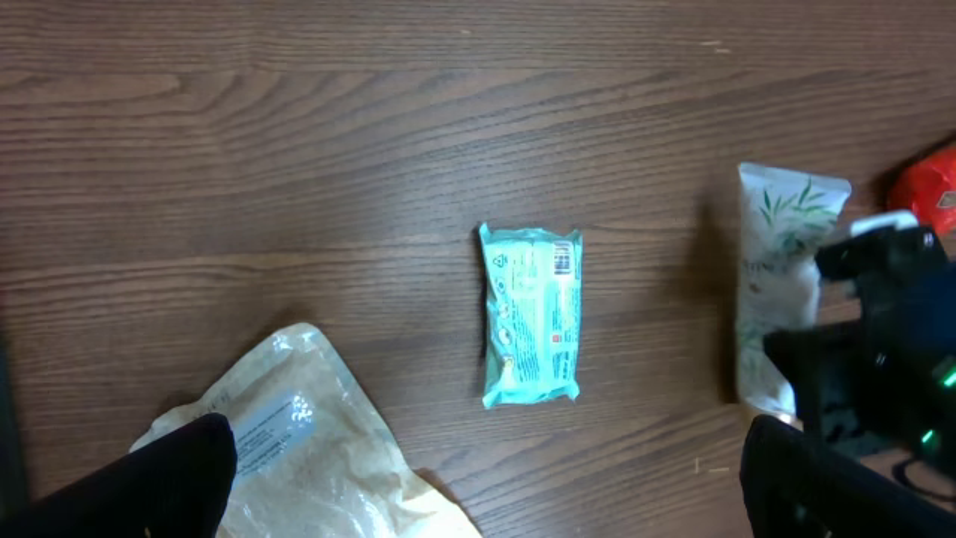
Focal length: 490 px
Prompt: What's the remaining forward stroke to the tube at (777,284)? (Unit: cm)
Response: 23.1 cm along the approach axis.

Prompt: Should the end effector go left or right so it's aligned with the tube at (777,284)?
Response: Looks like right.

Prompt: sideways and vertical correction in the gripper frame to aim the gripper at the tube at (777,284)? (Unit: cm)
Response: Move the gripper 20.9 cm right and 8.7 cm down.

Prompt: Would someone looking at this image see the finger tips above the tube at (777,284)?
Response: No.

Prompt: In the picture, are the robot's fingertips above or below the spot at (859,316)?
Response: In the picture, the robot's fingertips are below the spot at (859,316).

